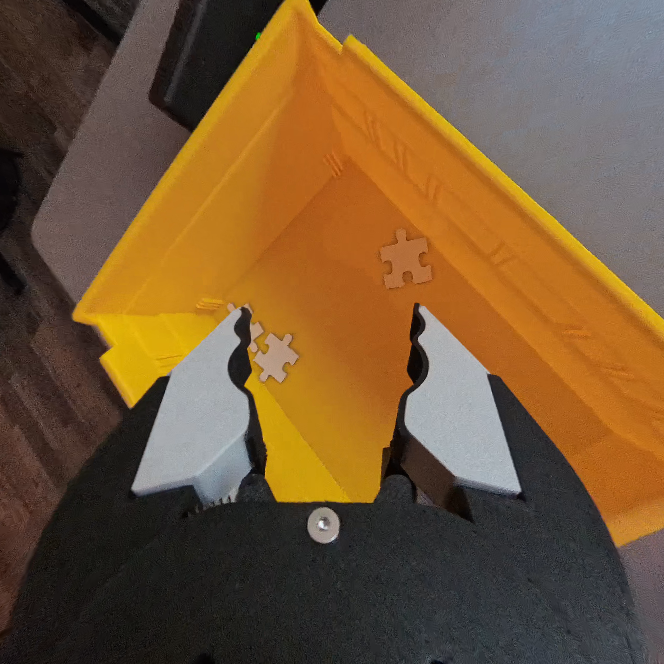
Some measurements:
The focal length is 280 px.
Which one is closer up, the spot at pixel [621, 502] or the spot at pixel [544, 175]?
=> The spot at pixel [621, 502] is closer to the camera.
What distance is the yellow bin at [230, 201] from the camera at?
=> Looks like 7.1 inches.
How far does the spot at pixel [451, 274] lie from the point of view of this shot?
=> Close to 7.8 inches.
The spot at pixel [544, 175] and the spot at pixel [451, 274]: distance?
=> I get 3.2 inches.
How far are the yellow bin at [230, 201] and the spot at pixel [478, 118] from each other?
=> My estimate is 6.9 inches.
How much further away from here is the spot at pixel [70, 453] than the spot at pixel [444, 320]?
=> by 50.7 inches
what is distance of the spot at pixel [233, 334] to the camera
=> 4.3 inches, roughly.
